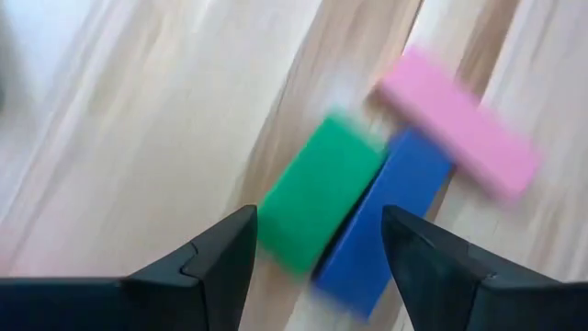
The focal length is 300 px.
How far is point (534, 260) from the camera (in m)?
0.135
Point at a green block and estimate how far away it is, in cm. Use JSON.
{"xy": [313, 196], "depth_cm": 11.2}
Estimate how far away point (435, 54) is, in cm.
13.7
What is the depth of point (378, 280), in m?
0.114
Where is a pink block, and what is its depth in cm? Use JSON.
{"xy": [492, 153], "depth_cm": 12.5}
